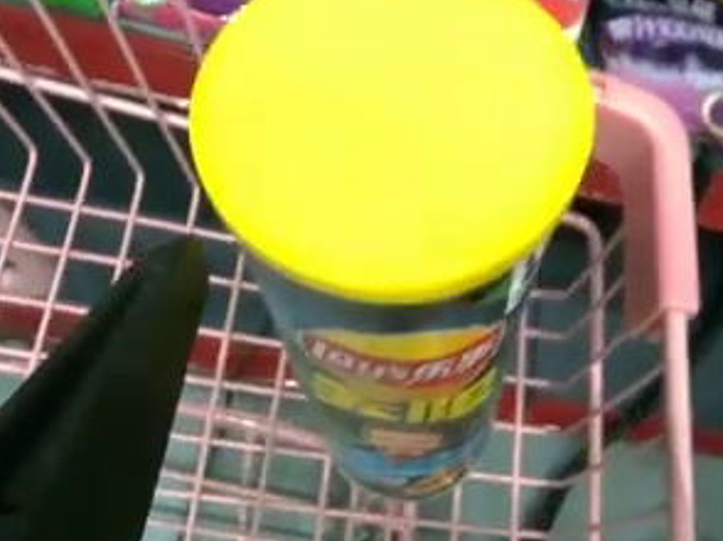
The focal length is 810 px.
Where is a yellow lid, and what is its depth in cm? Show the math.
Pixel: (394, 104)
Opposite edges: (190, 129), (593, 129)
Size in the image = 593 − 190 = 403 px
Physical size ≈ 6.9 cm
Distance = focal length × physical size ÷ size in the image = 810 × 6.9 ÷ 403 = 13.9 cm
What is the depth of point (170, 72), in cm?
47.8
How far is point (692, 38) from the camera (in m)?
0.54
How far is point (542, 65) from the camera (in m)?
0.14
